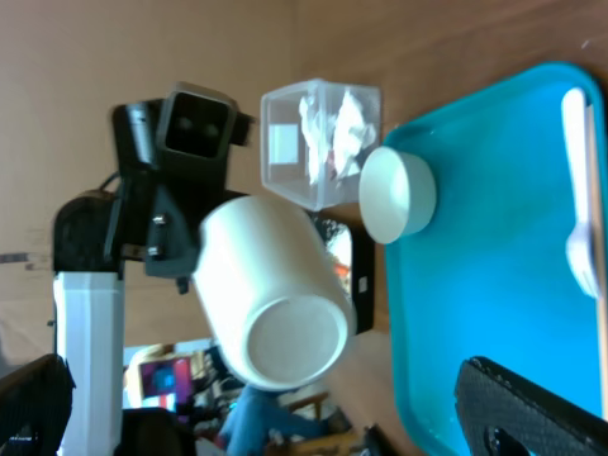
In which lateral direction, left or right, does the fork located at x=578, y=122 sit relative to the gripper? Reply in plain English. Right, I think.
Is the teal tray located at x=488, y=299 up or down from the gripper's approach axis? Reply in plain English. It's down.
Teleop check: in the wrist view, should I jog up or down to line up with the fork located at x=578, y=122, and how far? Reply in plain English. The fork located at x=578, y=122 is 1.5 cm up.
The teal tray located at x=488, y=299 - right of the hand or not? yes
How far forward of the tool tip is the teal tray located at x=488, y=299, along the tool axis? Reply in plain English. 27.6 cm forward.
